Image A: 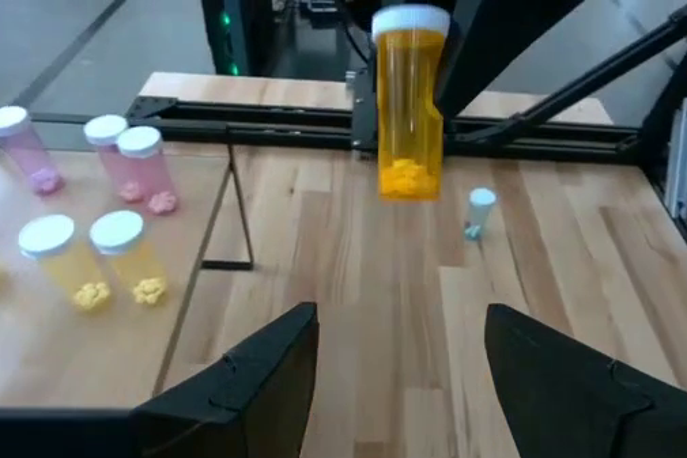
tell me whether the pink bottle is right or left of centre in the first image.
Left
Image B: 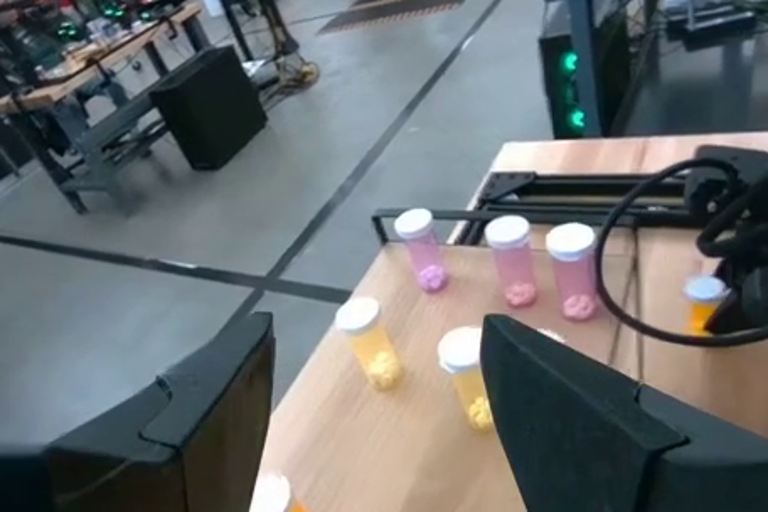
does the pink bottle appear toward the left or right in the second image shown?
Right
